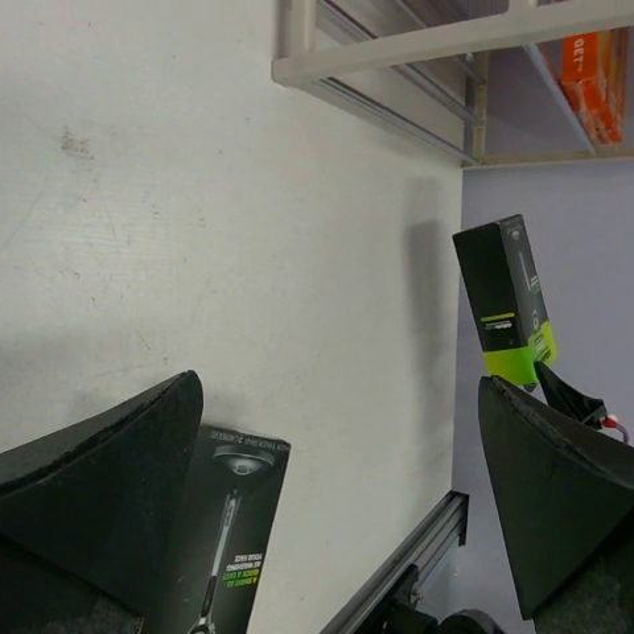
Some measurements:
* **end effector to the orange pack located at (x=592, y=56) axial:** 33.4 cm.
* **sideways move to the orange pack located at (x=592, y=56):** Right 18.1 cm.
